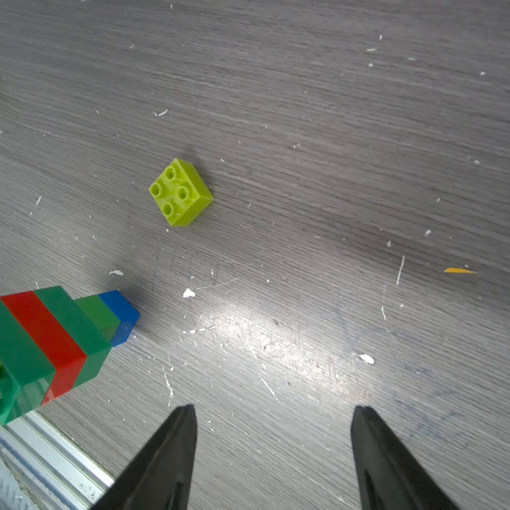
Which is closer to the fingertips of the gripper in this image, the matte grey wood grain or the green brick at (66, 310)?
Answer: matte grey wood grain
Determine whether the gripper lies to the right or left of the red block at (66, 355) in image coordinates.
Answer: right
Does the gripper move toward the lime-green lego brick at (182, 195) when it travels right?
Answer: no
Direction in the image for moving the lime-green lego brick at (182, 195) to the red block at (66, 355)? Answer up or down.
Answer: down
